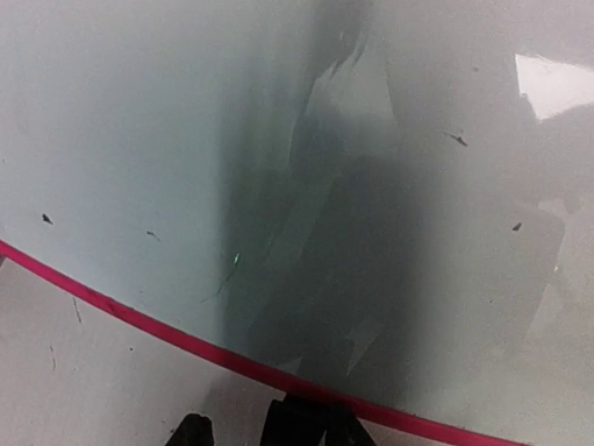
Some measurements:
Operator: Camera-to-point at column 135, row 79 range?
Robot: 7.2 centimeters
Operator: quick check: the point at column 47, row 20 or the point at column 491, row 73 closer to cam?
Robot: The point at column 491, row 73
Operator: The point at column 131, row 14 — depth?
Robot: 6.8 centimeters
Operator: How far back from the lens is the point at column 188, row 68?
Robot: 6.7 centimeters
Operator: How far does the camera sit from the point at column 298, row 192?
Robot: 7.0 centimeters
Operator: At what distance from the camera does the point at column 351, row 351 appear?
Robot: 8.3 centimeters
